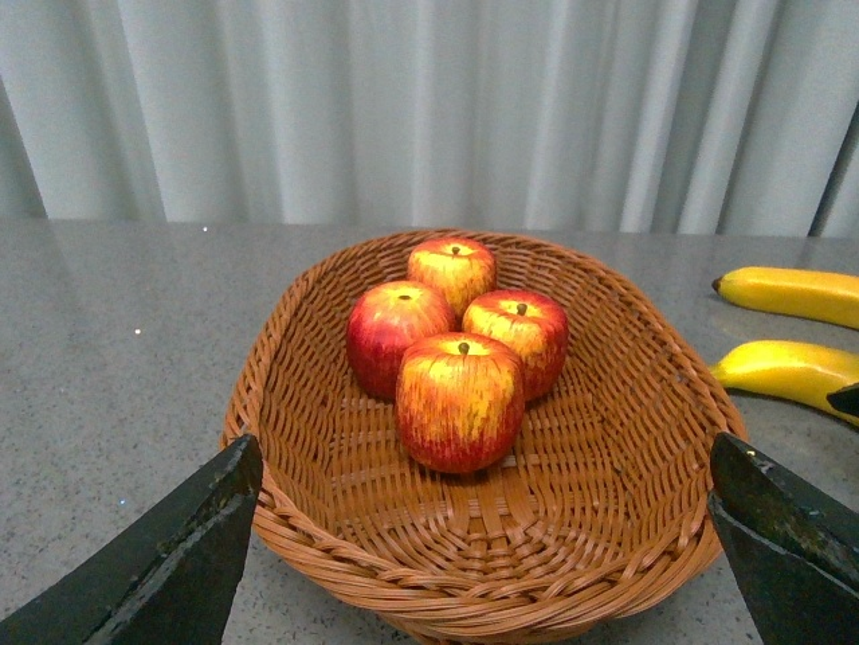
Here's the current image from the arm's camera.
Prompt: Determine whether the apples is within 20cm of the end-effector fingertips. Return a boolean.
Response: true

